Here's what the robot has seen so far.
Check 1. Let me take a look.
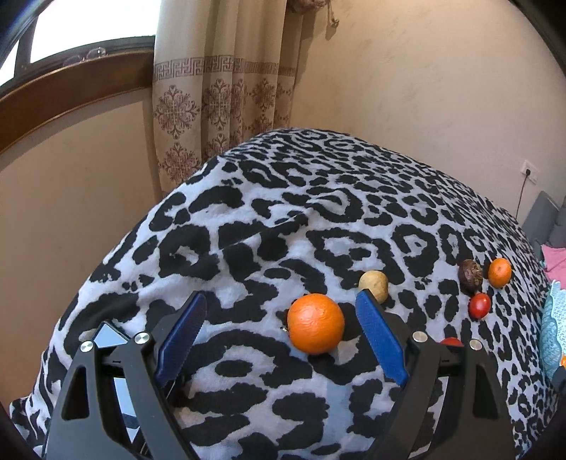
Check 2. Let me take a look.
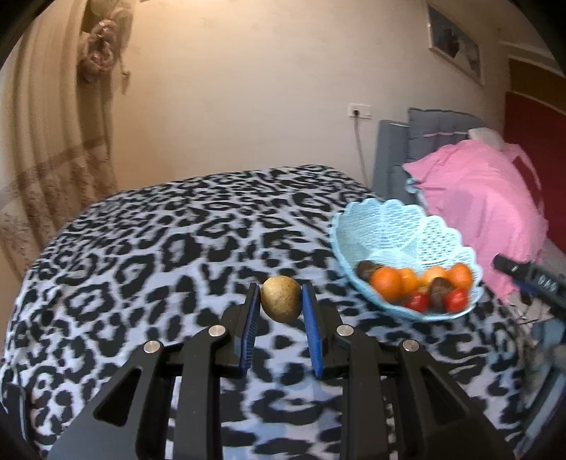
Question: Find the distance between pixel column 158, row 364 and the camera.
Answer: 5.2 cm

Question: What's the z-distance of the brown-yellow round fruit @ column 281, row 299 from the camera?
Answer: 11.2 cm

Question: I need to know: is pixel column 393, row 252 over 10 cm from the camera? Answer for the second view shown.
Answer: yes

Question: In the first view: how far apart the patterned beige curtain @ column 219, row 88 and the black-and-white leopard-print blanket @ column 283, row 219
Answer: 48.0 cm

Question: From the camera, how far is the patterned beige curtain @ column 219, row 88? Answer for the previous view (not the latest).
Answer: 46.8 cm

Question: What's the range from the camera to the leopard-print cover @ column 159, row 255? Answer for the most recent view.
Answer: 28.0 cm

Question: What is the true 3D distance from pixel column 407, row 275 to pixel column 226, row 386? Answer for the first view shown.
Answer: 18.5 cm

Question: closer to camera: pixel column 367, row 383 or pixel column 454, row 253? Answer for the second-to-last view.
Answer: pixel column 367, row 383

